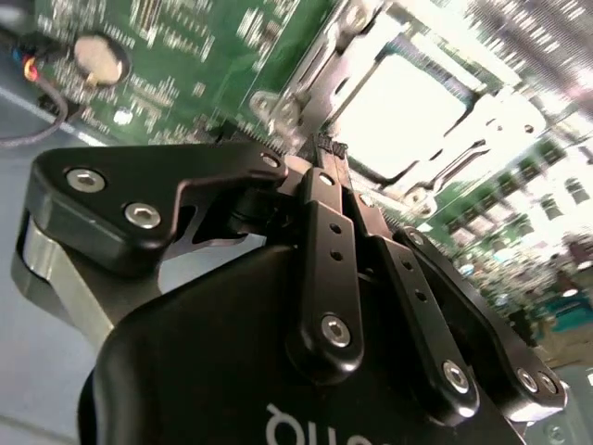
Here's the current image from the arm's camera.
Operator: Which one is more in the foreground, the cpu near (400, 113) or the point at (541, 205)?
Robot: The cpu near (400, 113).
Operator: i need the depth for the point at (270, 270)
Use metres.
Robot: 0.085 metres.
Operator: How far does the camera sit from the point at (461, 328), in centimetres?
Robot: 10.5 centimetres.
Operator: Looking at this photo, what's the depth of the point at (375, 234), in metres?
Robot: 0.117 metres.
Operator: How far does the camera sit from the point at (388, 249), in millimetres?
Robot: 105 millimetres.
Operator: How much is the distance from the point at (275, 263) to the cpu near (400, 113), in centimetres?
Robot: 9.1 centimetres.
